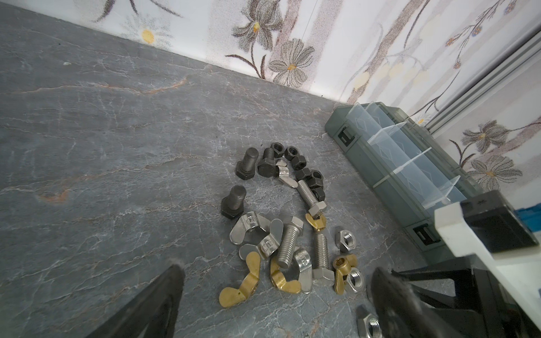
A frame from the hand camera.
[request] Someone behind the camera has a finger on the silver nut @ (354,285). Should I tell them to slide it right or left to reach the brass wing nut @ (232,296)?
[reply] left
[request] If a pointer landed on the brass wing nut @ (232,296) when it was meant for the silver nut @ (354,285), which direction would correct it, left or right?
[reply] right
